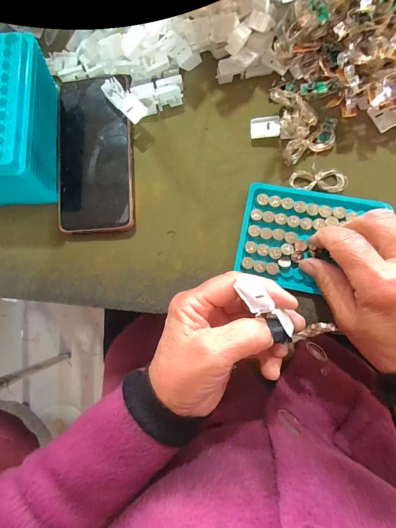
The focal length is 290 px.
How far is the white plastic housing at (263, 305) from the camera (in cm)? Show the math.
Edges: (241, 275), (291, 343)
True size ≈ 6.1 cm
Size in the image = √((291 − 241)² + (343 − 275)²) = 84 px
Depth = focal length × true size / size in the image = 290 × 6.1 / 84 = 21.1 cm
